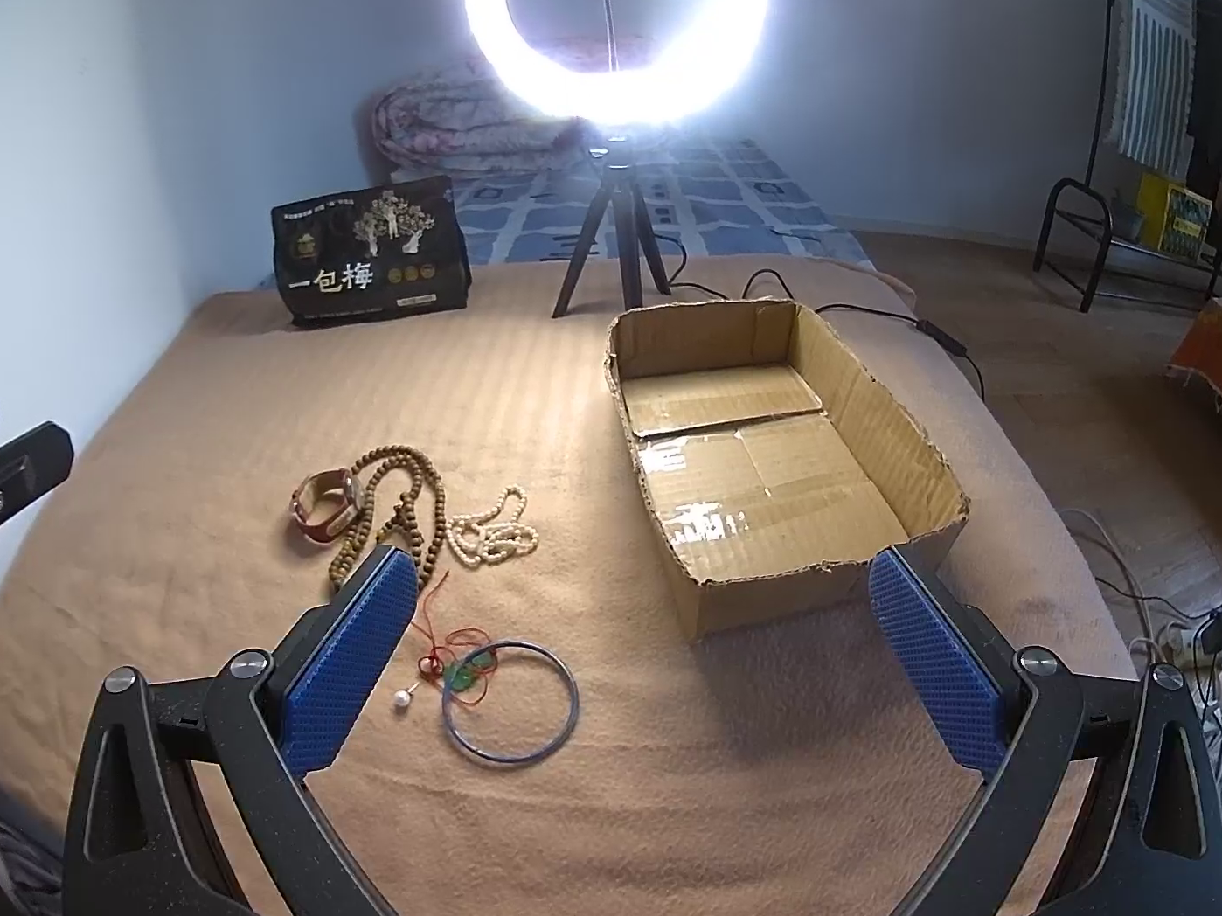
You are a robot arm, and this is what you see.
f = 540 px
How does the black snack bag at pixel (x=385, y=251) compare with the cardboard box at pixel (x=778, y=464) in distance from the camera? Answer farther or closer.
Farther.
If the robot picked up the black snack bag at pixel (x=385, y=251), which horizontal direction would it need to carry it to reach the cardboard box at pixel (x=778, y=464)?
Right.
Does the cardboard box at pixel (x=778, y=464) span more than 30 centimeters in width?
Nope.
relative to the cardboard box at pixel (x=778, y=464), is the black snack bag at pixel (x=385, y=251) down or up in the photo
Up.
